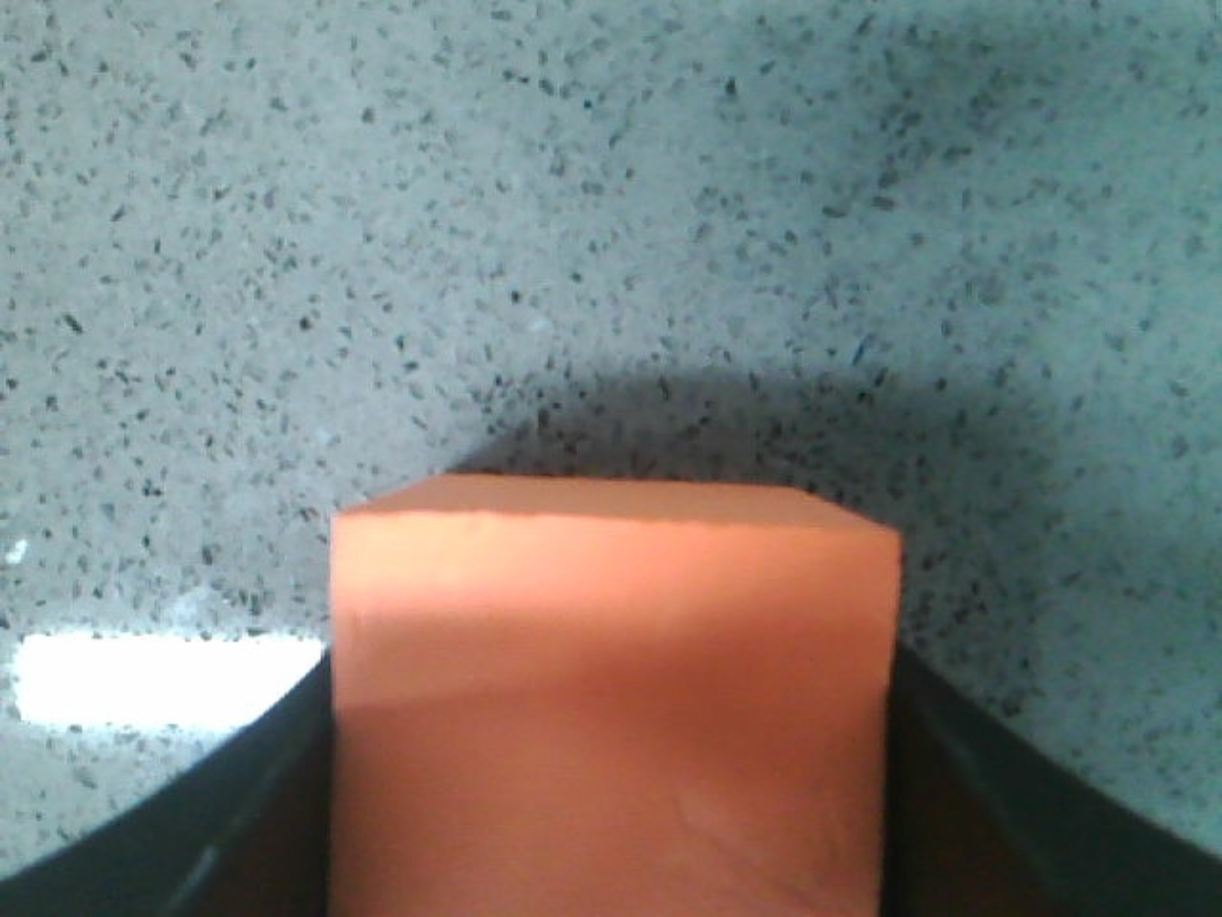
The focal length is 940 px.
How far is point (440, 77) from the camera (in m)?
0.157
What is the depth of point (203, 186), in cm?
15.7
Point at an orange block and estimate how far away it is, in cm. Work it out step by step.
Pixel: (613, 686)
Edges: (334, 695), (884, 698)
Span in the image = √((884 - 334)² + (698 - 695)²) = 550 px
Real span ≈ 5.6 cm
Distance from the camera = focal length · real span / span in the image = 940 · 5.6 / 550 = 9.6 cm
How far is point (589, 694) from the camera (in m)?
0.096
